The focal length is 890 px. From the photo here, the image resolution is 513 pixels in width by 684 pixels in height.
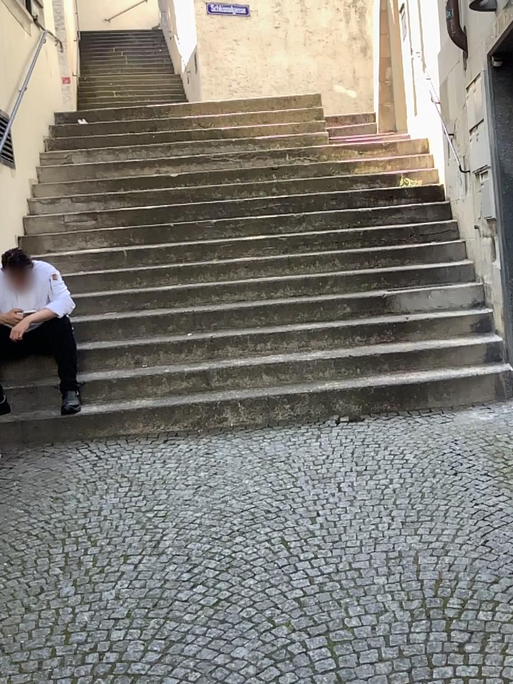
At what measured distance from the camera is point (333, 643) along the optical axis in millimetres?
2815

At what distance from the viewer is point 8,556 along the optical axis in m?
3.77

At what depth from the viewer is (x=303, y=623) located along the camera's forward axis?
2964 mm

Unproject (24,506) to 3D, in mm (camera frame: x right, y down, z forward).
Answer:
(-1085, 771, 4328)

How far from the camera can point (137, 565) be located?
11.7ft

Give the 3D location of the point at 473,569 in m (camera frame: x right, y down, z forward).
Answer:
(0.78, 0.81, 3.18)

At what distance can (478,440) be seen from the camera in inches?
182

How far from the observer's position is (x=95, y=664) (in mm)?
2867

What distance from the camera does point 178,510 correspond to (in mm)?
4094

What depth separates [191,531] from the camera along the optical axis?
151 inches

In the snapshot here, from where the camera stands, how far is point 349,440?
4.91 metres
